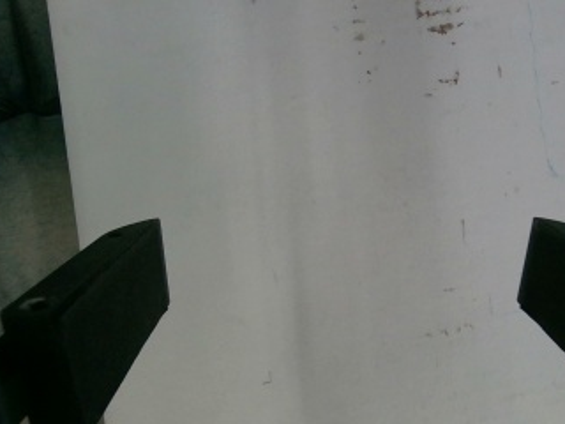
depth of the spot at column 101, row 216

239 millimetres from the camera.

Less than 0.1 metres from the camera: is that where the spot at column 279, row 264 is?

No

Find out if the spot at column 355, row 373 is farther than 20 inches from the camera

No

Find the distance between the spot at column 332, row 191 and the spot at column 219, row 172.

Around 71 millimetres, point to point.

